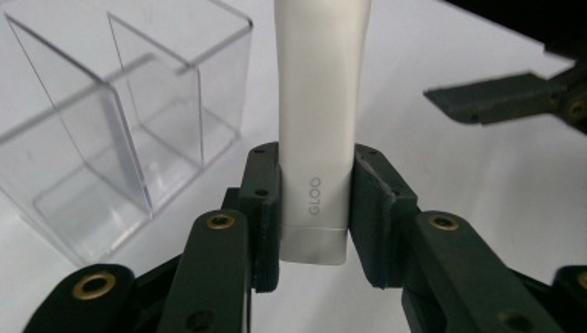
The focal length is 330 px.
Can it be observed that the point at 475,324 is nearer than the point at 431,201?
Yes

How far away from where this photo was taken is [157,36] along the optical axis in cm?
18.6

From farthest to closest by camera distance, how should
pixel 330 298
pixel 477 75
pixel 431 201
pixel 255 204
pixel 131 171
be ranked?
pixel 477 75
pixel 431 201
pixel 330 298
pixel 131 171
pixel 255 204

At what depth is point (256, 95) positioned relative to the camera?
263mm

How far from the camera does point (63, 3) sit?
14.1 cm

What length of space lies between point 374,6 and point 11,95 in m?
0.363

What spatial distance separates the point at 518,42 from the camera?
40.8cm

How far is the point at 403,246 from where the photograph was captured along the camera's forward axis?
6.9 cm

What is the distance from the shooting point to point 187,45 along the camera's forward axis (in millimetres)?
186

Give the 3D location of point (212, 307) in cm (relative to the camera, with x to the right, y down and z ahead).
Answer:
(-1.1, 1.9, 4.5)

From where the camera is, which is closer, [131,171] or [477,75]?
[131,171]

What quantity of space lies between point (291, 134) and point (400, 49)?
0.308 metres

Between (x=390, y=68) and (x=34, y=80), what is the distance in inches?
10.96

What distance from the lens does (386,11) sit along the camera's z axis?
1.266ft

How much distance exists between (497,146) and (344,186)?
26.2cm

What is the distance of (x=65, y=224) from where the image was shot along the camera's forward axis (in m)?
0.131

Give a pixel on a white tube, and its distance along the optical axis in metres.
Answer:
(318, 123), 0.079 metres

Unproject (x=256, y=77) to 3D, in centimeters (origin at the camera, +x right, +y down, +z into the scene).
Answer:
(-3.1, -7.4, 27.6)
